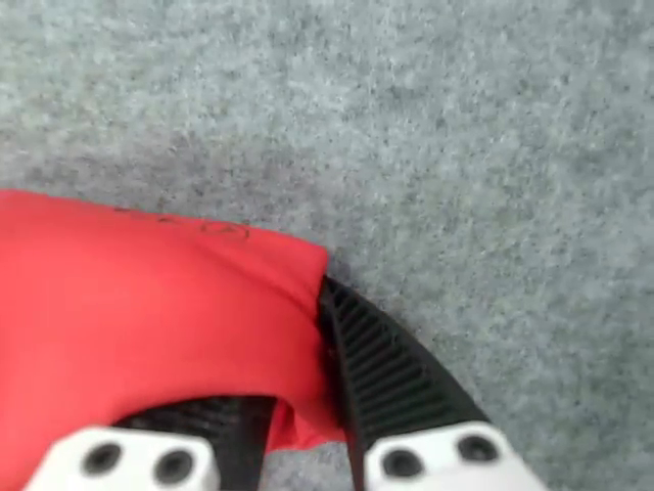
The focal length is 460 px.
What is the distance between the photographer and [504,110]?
12.7 cm

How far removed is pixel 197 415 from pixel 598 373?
0.377 feet

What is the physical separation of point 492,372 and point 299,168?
0.081 meters

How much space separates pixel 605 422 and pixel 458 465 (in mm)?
91

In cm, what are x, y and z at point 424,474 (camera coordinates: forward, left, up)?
(7.3, -1.6, -3.7)

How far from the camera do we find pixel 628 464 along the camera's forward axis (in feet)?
0.453

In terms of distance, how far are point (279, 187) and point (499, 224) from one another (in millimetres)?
63

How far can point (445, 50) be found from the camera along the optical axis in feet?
0.411

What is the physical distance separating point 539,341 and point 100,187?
0.435ft

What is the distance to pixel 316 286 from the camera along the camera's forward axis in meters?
0.122

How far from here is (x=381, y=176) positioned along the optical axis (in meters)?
0.129

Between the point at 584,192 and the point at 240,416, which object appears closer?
the point at 240,416

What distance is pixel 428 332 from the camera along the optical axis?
0.134m

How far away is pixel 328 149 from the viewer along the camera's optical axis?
0.128 m

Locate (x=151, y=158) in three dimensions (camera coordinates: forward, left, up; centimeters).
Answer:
(13.0, 4.7, 2.3)

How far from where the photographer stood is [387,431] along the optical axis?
83mm

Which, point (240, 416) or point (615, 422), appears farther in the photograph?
point (615, 422)

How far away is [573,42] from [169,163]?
0.115 m

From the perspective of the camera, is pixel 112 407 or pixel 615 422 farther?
pixel 615 422

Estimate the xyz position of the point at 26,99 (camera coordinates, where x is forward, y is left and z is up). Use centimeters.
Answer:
(12.9, 8.2, 3.9)

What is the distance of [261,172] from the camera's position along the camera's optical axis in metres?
0.130
